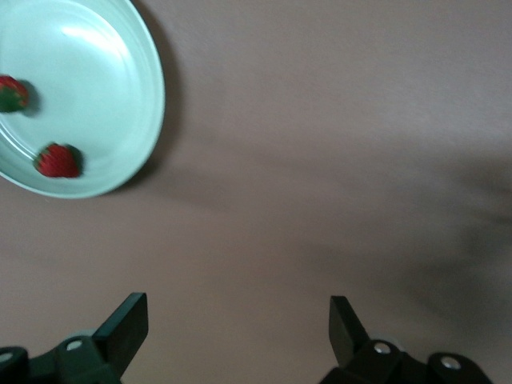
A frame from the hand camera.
What's the distance from the claw tips to the small red strawberry seen at 58,160? Reply in plain English. Distance is 8.7 inches.
What's the distance from the claw tips to the plate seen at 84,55? Reply in plain English. Distance is 10.0 inches.
